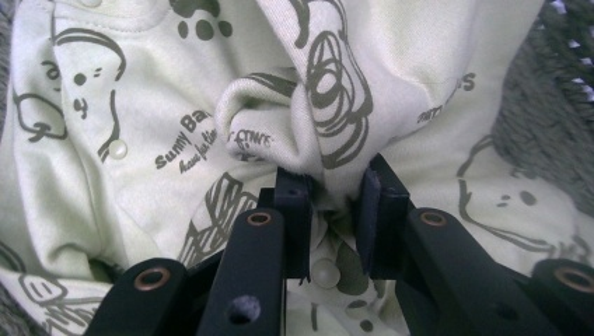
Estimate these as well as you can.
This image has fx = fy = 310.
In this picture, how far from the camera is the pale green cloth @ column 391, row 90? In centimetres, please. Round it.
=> 9
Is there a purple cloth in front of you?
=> No, there isn't one.
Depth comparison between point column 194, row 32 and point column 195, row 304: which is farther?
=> point column 194, row 32
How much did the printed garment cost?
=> I can't tell its price from the photo.
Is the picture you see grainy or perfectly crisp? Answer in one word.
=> Grainy
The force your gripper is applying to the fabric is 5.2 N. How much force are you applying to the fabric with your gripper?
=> 5.2 N
